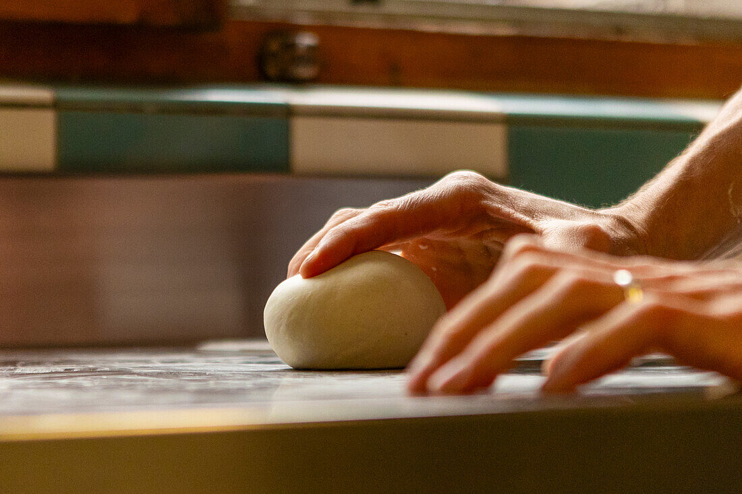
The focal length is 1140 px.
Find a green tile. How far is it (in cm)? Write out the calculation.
Pixel: (175, 100)
Edges: (57, 98), (287, 100)
Size in pixels = √((287 − 57)² + (100 − 98)²) = 230 px
Physical size ≈ 15.7 cm
Distance = focal length × physical size / size in pixels = 1140 × 15.7 / 230 = 77.8 cm
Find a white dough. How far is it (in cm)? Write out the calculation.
Pixel: (354, 315)
Edges: (266, 331), (440, 298)
Size in pixels = √((440 − 266)² + (331 − 298)²) = 177 px
Physical size ≈ 8.1 cm
Distance = focal length × physical size / size in pixels = 1140 × 8.1 / 177 = 52.2 cm
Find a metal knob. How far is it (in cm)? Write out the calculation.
Pixel: (290, 56)
Edges: (260, 58), (318, 54)
Size in pixels = √((318 − 260)² + (58 − 54)²) = 58 px
Physical size ≈ 4.2 cm
Distance = focal length × physical size / size in pixels = 1140 × 4.2 / 58 = 82.6 cm
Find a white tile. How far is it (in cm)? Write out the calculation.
Pixel: (396, 147)
Edges: (291, 144), (506, 148)
Size in pixels = √((506 − 291)² + (148 − 144)²) = 215 px
Physical size ≈ 15.4 cm
Distance = focal length × physical size / size in pixels = 1140 × 15.4 / 215 = 81.7 cm
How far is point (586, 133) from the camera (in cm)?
85.2
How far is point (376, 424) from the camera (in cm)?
35.9
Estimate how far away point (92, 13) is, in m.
0.772
